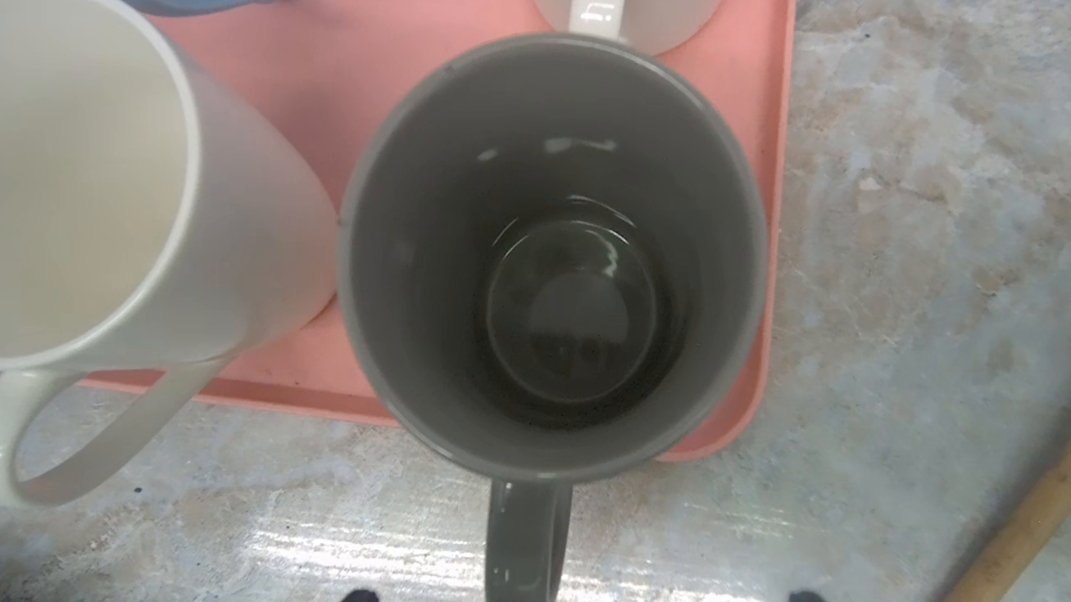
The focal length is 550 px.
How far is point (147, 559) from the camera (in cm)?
21.4
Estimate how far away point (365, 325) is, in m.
0.10
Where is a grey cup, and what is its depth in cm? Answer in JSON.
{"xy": [550, 275], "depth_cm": 21.4}
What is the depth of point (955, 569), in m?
0.21
